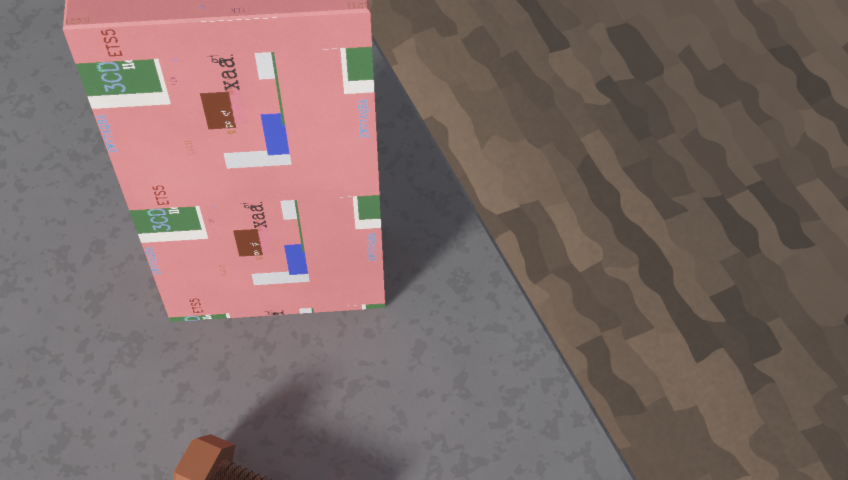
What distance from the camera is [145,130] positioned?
0.40 meters

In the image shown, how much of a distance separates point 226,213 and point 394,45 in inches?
43.94

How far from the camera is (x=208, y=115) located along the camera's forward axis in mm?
394

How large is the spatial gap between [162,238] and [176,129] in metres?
0.07

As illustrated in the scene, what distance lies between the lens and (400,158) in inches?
21.61

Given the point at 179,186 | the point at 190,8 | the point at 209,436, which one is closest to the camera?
the point at 190,8

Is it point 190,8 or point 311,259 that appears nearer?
point 190,8

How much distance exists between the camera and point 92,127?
0.56 meters

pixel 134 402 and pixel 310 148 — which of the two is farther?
pixel 134 402

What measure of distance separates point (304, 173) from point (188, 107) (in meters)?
0.05

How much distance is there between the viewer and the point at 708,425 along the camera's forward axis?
50.79 inches

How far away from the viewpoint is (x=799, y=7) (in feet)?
5.14

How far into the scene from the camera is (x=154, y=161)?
0.41m

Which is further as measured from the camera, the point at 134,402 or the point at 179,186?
the point at 134,402

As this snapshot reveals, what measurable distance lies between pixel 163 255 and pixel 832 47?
124.2 cm

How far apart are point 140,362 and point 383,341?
95 millimetres

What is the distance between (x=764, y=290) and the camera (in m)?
1.37

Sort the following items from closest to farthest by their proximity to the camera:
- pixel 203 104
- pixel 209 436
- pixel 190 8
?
1. pixel 190 8
2. pixel 203 104
3. pixel 209 436

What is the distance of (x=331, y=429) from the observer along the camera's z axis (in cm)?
48.6

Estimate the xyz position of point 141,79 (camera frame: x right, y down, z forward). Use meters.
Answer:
(-0.083, -0.047, 0.377)

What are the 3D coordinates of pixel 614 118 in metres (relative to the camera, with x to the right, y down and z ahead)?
(0.219, -0.140, 1.482)

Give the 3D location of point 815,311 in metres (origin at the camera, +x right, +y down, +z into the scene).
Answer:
(0.412, 0.075, 1.356)

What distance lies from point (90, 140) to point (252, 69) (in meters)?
0.20
